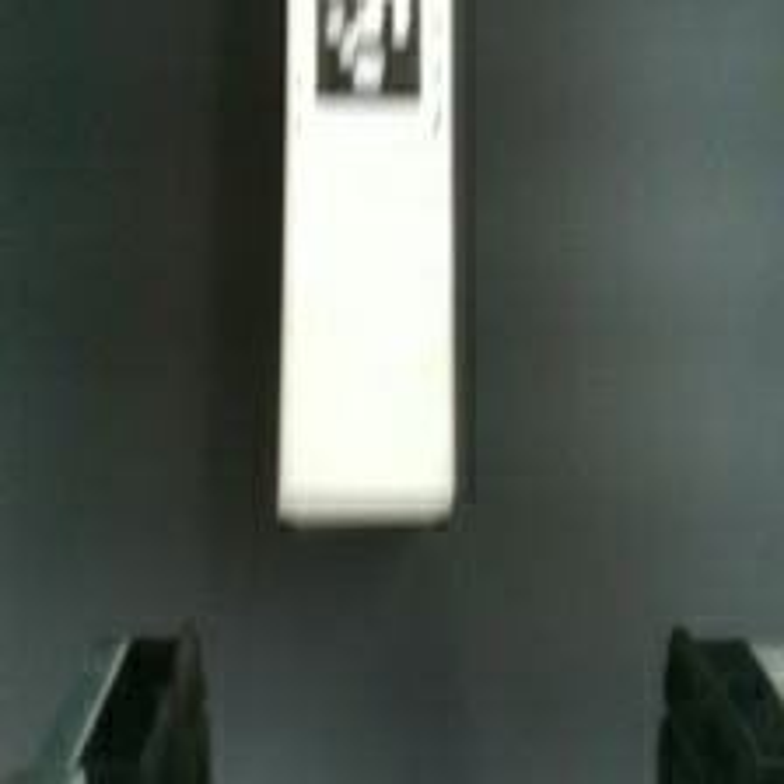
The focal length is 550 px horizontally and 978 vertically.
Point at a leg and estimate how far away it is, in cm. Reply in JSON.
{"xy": [369, 299], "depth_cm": 10.0}
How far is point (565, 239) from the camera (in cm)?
13.5
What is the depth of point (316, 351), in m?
0.098
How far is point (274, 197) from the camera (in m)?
0.132
